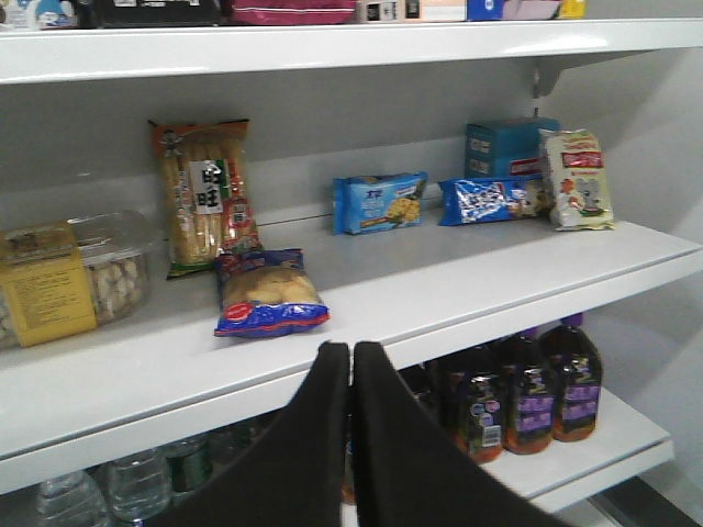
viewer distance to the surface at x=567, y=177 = 34 inches
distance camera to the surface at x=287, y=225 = 35 inches
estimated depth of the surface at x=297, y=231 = 35 inches
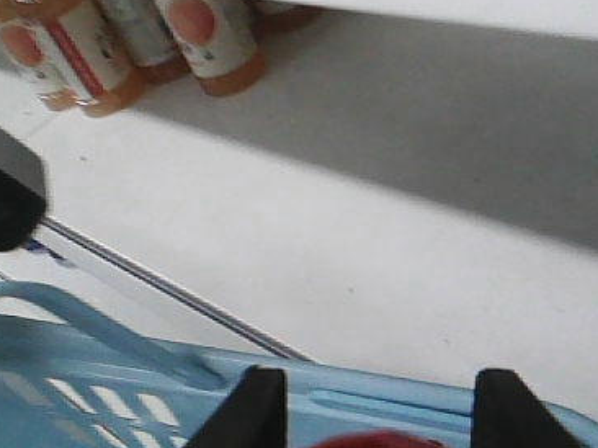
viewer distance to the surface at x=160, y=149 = 26 inches
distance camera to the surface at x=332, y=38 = 27 inches
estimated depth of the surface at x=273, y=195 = 23 inches
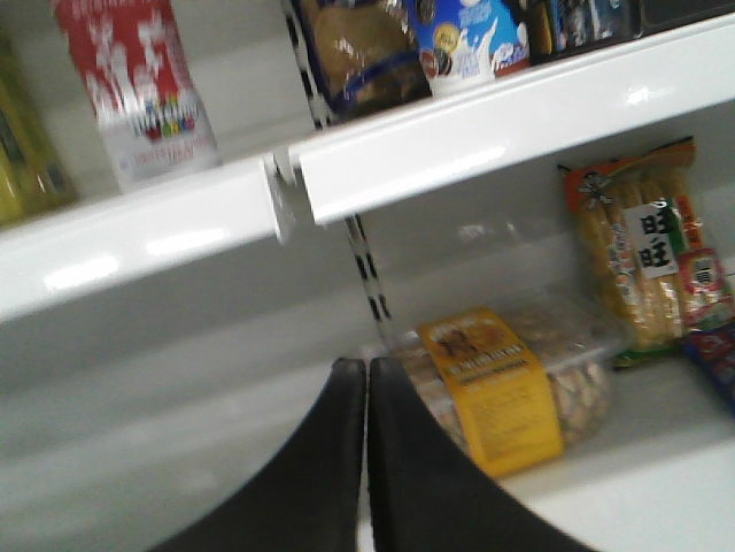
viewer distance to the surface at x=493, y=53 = 13 inches
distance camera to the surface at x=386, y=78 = 18 inches
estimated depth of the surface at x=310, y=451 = 3 inches
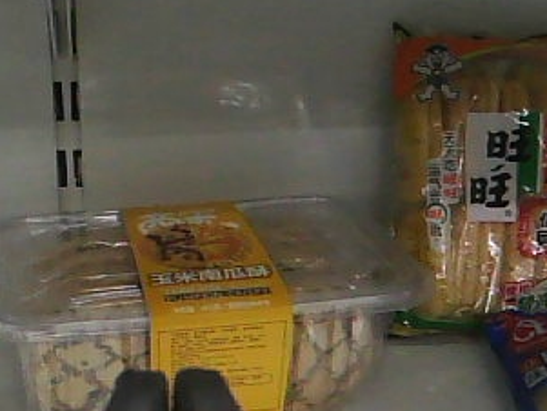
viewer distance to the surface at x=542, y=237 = 24 inches
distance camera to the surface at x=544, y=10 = 25 inches
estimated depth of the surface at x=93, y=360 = 18 inches
